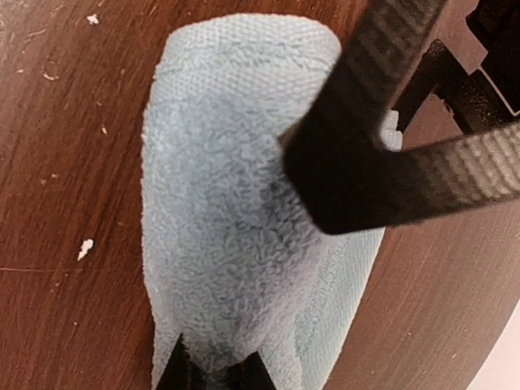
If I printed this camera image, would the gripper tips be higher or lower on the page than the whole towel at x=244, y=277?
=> Lower
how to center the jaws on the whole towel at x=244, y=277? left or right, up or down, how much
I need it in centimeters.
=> Right by 1cm, up by 4cm
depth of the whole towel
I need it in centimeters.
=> 7cm
